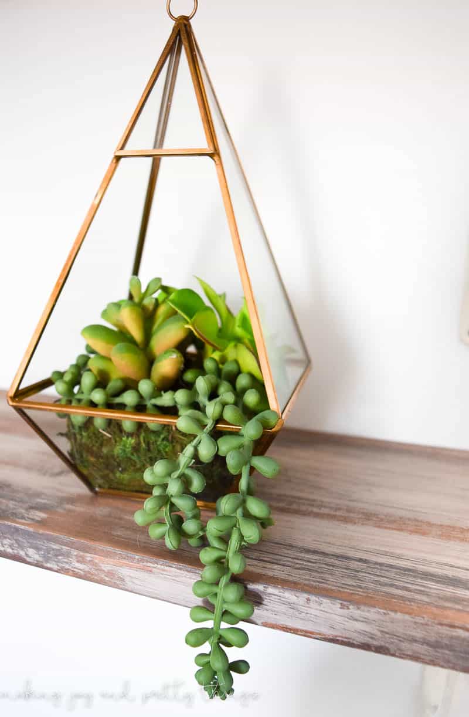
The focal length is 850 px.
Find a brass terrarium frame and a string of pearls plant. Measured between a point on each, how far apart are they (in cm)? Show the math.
Brass terrarium frame: pixel (154, 154), depth ≈ 37.6 cm
String of pearls plant: pixel (197, 406), depth ≈ 38.5 cm
Offset in the image plane ≈ 11.4 cm
Depth offset = 38.5 - 37.6 = 0.9 cm
Distance = √(offset in the image plane² + depth offset²) = √(11.4² + 0.9²) = 11.4 cm
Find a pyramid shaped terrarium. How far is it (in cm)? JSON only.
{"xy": [173, 346], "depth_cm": 40.0}
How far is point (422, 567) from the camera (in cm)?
35.0
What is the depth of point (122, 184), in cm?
44.2
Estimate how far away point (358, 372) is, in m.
0.487
